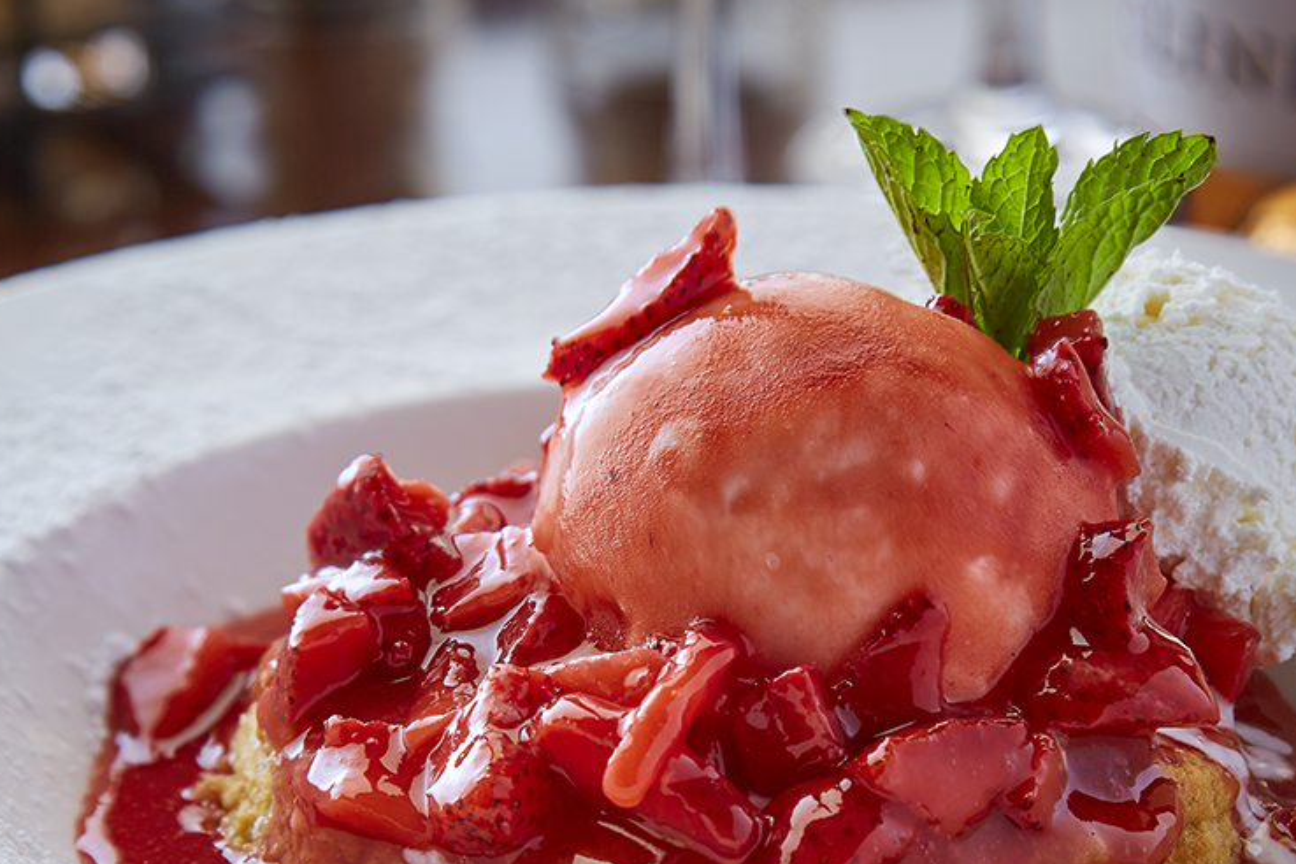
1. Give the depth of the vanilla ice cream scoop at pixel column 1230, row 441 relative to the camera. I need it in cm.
It's about 33.1 centimetres away.
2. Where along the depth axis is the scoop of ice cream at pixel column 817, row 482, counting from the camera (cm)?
Around 31.1 centimetres.
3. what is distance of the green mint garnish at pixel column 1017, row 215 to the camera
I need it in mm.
328 millimetres or so.
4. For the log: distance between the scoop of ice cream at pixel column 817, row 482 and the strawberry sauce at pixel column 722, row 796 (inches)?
Approximately 1.4 inches.
